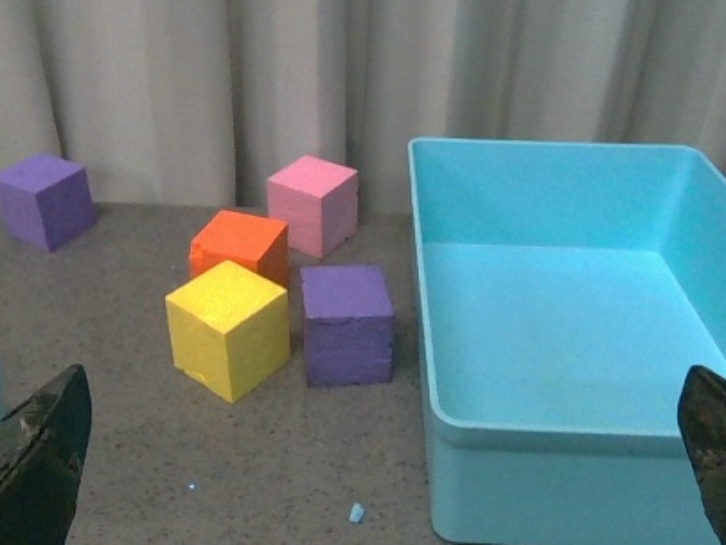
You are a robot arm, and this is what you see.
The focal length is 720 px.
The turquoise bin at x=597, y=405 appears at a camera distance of 49.1 centimetres.
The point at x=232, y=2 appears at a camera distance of 62.9 centimetres.
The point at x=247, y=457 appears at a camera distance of 44.1 centimetres.
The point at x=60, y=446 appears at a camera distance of 8.7 centimetres.
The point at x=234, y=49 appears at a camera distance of 65.3 centimetres.
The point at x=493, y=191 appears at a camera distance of 63.2 centimetres.
